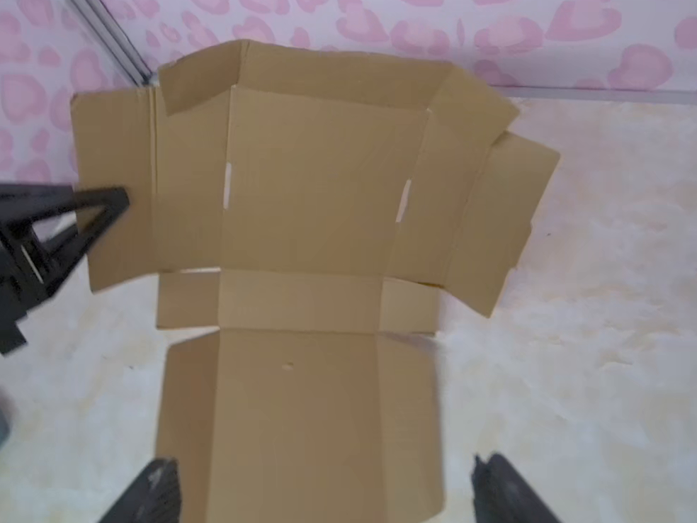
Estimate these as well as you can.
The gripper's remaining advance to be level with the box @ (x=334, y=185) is 28 cm.
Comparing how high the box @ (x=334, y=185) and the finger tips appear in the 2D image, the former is higher.
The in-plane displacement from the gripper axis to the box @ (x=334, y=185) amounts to 1 cm right and 6 cm down.
